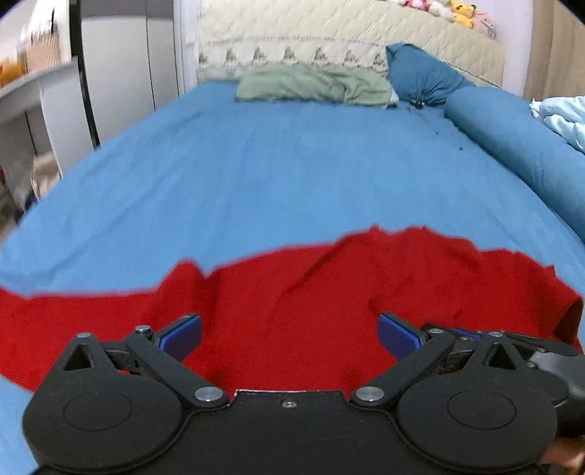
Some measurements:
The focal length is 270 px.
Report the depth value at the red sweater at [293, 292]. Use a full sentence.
The red sweater at [293, 292] appears at a camera distance of 0.270 m.

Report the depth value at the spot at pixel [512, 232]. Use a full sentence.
The spot at pixel [512, 232] appears at a camera distance of 0.362 m.

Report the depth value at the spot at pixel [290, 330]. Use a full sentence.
The spot at pixel [290, 330] appears at a camera distance of 0.238 m.

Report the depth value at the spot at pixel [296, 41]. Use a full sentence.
The spot at pixel [296, 41] appears at a camera distance of 1.050 m.

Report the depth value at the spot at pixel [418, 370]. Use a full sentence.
The spot at pixel [418, 370] appears at a camera distance of 0.068 m.

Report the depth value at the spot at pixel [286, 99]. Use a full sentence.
The spot at pixel [286, 99] appears at a camera distance of 0.914 m.

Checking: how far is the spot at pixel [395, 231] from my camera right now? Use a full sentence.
The estimated depth of the spot at pixel [395, 231] from the camera is 0.354 m.

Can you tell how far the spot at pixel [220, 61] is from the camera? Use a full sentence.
Relative to the camera, the spot at pixel [220, 61] sits at a depth of 1.121 m.

